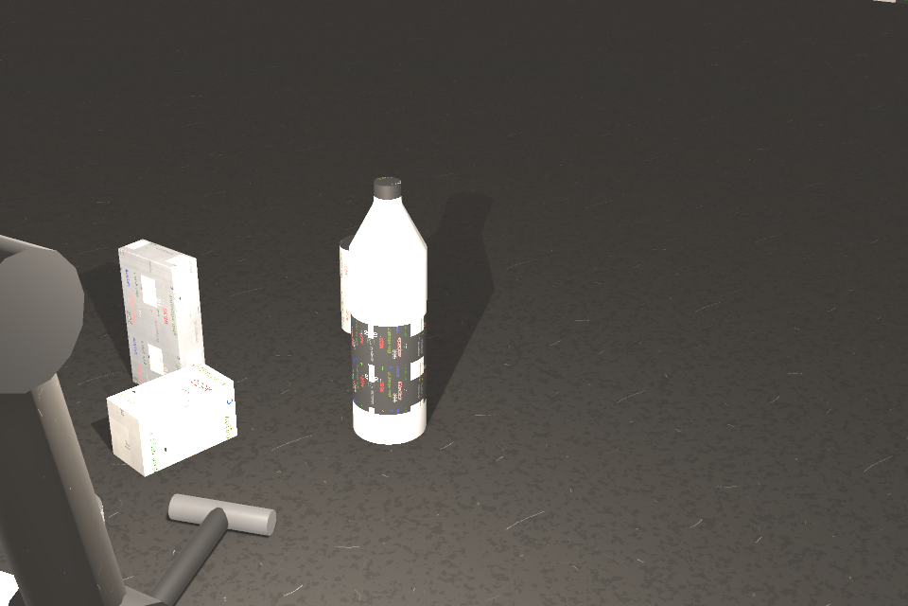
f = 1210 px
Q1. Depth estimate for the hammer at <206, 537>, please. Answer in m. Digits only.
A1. 1.21

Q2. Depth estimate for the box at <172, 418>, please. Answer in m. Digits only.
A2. 1.35

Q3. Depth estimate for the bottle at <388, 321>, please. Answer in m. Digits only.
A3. 1.35

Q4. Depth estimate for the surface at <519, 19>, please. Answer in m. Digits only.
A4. 3.51

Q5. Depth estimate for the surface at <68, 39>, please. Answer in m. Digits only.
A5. 3.21

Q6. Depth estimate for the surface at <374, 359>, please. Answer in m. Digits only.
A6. 1.37

